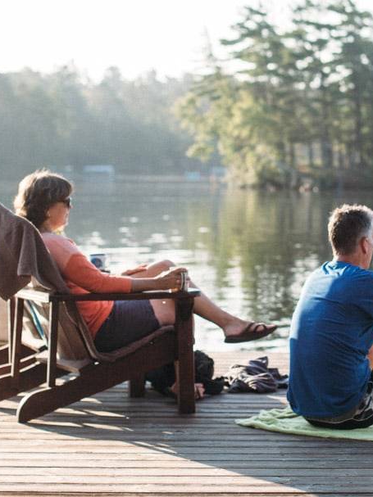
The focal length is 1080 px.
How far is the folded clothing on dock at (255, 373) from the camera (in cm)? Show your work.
Edges: (223, 380), (287, 375)
Actual size: about 35.8 cm
Size in the image = sqrt((287 - 223)^2 + (380 - 375)^2) = 64 px
Distance from the camera = focal length * actual size / size in the image = 1080 * 35.8 / 64 = 604.1 cm
